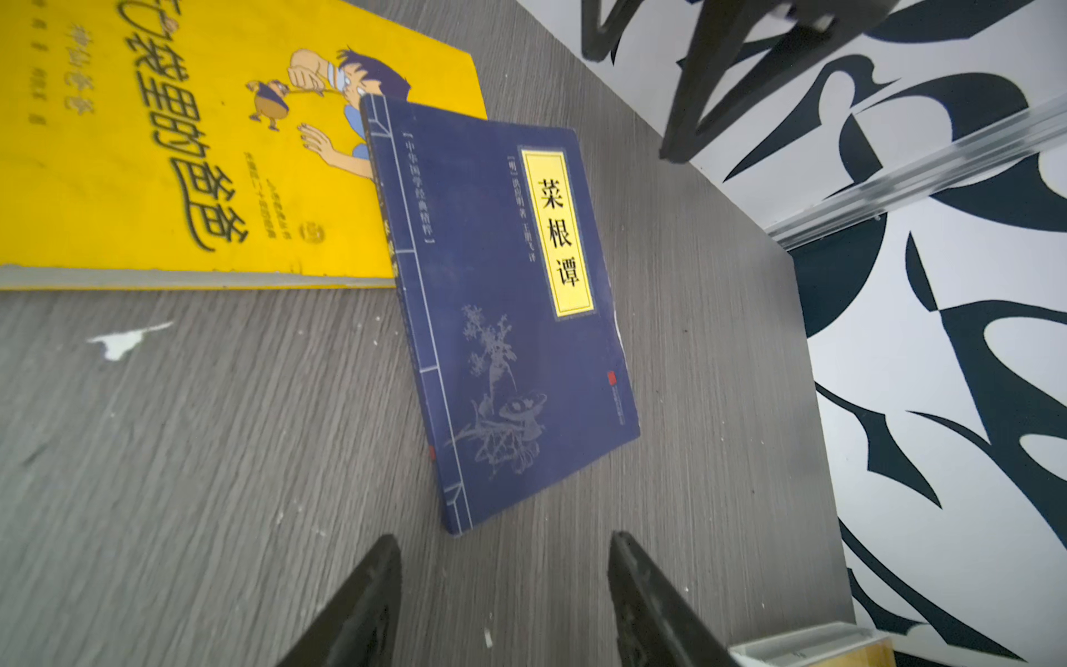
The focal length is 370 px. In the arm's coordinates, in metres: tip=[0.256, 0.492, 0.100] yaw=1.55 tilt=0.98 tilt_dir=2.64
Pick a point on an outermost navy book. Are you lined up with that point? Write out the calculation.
Outermost navy book: at (483, 188)
Going straight down, the gripper lands at: (392, 527)
Offset right in the picture ≈ 0.020 m
Offset up in the picture ≈ 0.150 m
Picture right, in the arm's axes = (cos(yaw), sin(yaw)) = (cos(1.55), sin(1.55)) = (0.021, 1.000)
Picture up, in the arm's axes = (-sin(yaw), cos(yaw)) = (-1.000, 0.021)
Move = offset right · picture right + offset up · picture up = 0.020 · (0.021, 1.000) + 0.150 · (-1.000, 0.021) = (-0.150, 0.023) m
Goal = tip + move = (0.256, 0.492) + (-0.150, 0.023) = (0.106, 0.515) m
Length of the move = √((-0.150)² + 0.023²) = 0.152 m
Lined up (within 0.02 m)? 0.152 ≥ 0.02, so no
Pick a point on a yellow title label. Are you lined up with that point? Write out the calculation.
Yellow title label: at (546, 163)
Going straight down, the gripper lands at: (392, 527)
Offset right in the picture ≈ 0.058 m
Offset up in the picture ≈ 0.183 m
Picture right, in the arm's axes = (cos(yaw), sin(yaw)) = (cos(1.55), sin(1.55)) = (0.021, 1.000)
Picture up, in the arm's axes = (-sin(yaw), cos(yaw)) = (-1.000, 0.021)
Move = offset right · picture right + offset up · picture up = 0.058 · (0.021, 1.000) + 0.183 · (-1.000, 0.021) = (-0.182, 0.062) m
Goal = tip + move = (0.256, 0.492) + (-0.182, 0.062) = (0.074, 0.554) m
Length of the move = √((-0.182)² + 0.062²) = 0.192 m
Lined up (within 0.02 m)? 0.192 ≥ 0.02, so no
